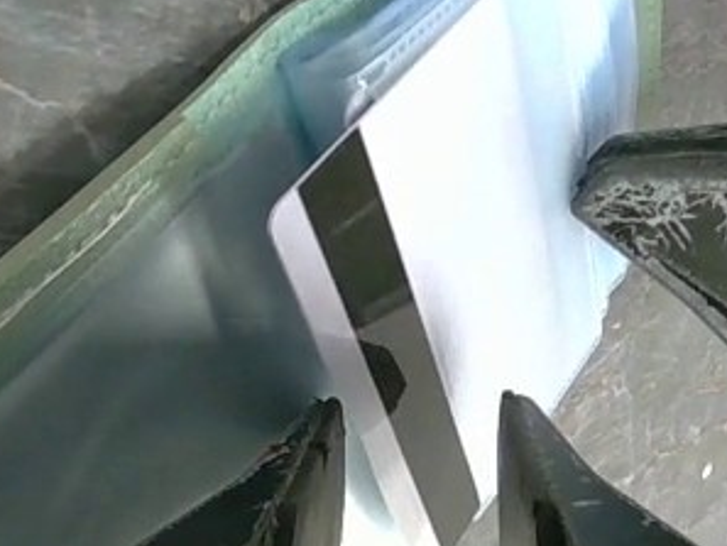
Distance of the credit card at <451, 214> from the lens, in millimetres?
about 148 mm
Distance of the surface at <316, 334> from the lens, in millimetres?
about 135 mm
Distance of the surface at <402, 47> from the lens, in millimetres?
about 128 mm
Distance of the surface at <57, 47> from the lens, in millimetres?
about 107 mm
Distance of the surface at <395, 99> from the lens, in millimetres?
about 129 mm
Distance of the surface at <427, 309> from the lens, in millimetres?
about 151 mm
